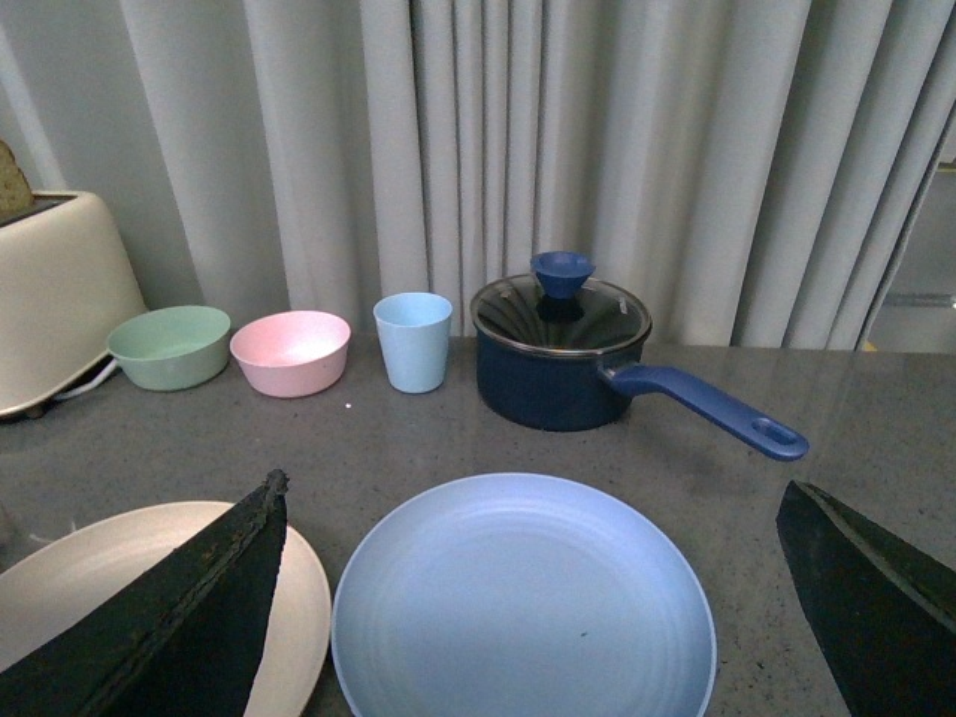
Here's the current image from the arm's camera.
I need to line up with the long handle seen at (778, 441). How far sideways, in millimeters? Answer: Right by 181 mm.
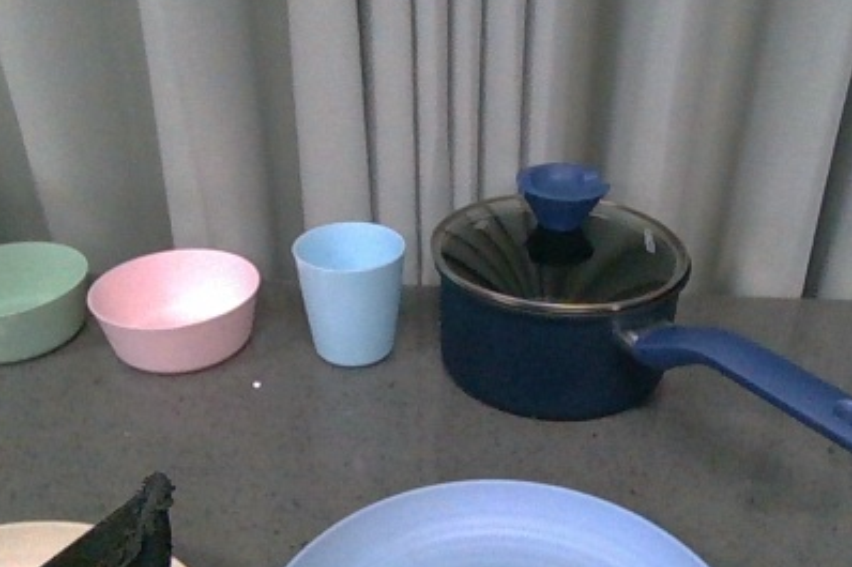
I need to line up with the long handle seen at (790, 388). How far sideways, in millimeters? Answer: Right by 158 mm.
